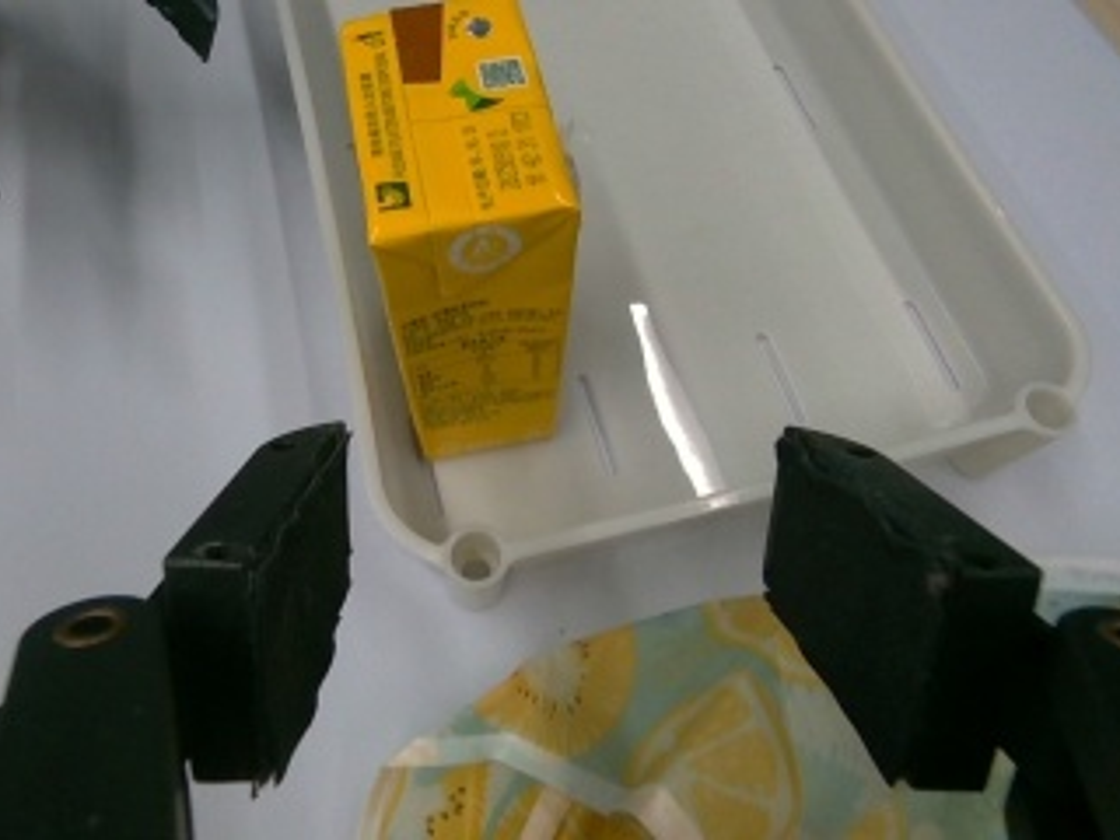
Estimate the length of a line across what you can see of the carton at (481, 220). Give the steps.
Physical size ~ 4.1 cm
Edge pixels: (369, 243), (578, 202)
Size in pixels = sqrt((578 - 369)**2 + (243 - 202)**2) = 213 px
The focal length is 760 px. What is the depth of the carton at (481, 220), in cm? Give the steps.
Distance = focal length * physical size / size in pixels = 760 * 4.1 / 213 = 14.6 cm
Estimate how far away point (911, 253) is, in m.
0.27
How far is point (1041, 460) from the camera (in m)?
0.24
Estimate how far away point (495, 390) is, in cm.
20.1
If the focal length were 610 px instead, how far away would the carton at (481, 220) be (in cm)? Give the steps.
Distance = focal length * physical size / size in pixels = 610 * 4.1 / 213 = 11.7 cm
